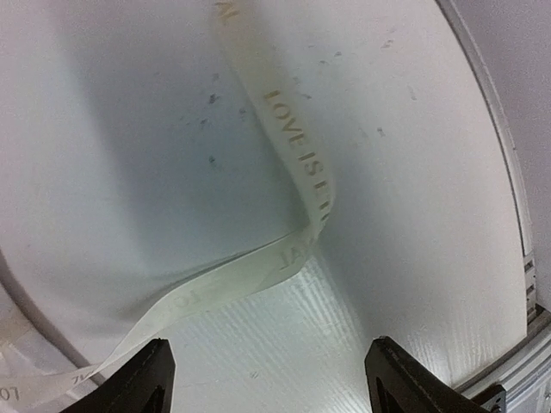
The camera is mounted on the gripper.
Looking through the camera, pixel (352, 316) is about 17.9 cm away.
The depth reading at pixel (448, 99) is 15.1 cm.
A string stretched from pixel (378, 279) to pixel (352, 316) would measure 3.0 cm.
